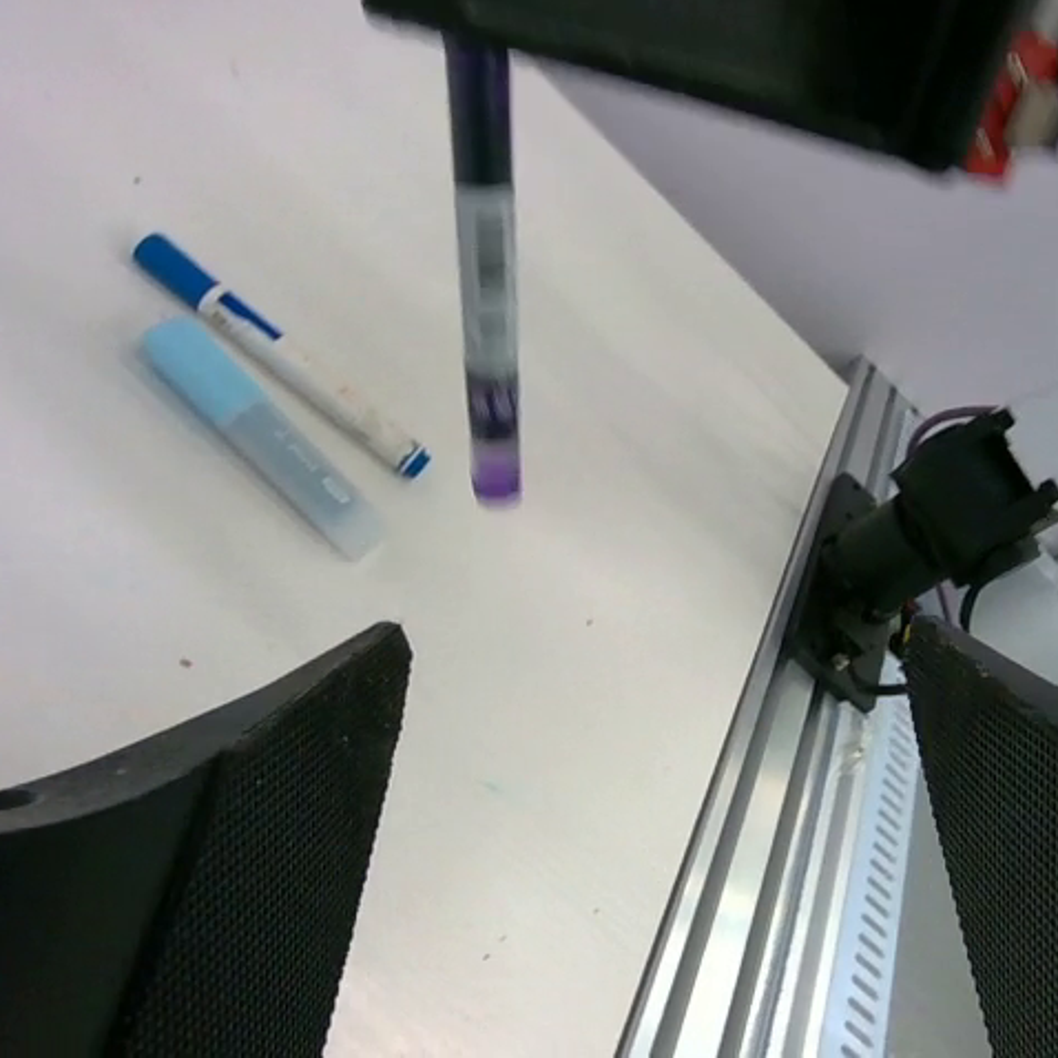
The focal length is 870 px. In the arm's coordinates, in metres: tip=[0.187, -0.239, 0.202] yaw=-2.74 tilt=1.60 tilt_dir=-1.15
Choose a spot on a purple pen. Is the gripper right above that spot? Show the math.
Purple pen: pixel (479, 71)
Where the gripper would land: (283, 926)
Error right in the image ≈ -0.065 m (measured parallel to the ground, though from here the point appears right of the landing spot)
Error up in the image ≈ 0.039 m
Image right, in the arm's axes = (cos(yaw), sin(yaw)) = (cos(-2.74), sin(-2.74)) = (-0.920, -0.391)
Image up, in the arm's axes = (-sin(yaw), cos(yaw)) = (0.391, -0.920)
Move = error right × image right + error up × image up = -0.065 × (-0.920, -0.391) + 0.039 × (0.391, -0.920) = (0.075, -0.010) m
Target = tip + move = (0.187, -0.239) + (0.075, -0.010) = (0.262, -0.249) m
Distance to move = √(0.075² + (-0.010)²) = 0.076 m
Lined up (within 0.02 m)? 0.076 ≥ 0.02, so no
